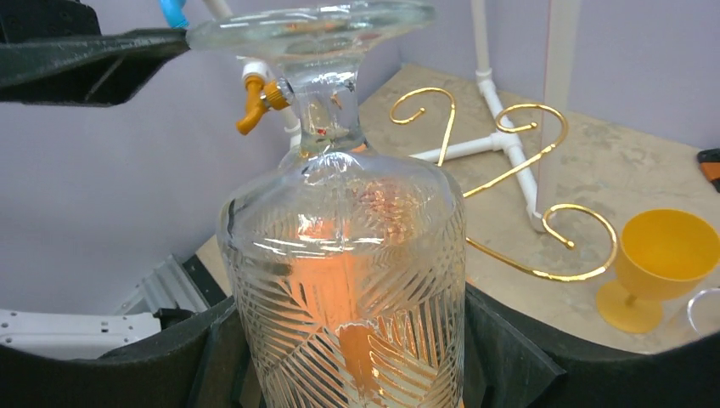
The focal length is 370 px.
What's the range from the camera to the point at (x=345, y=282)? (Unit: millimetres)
80
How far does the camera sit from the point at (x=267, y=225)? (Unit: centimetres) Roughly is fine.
8
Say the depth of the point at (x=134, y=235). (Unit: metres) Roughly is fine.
0.72
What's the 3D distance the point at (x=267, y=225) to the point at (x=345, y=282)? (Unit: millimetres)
22
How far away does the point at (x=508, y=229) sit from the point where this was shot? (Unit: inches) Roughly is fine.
24
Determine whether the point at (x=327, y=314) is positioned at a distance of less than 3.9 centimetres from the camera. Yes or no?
No.
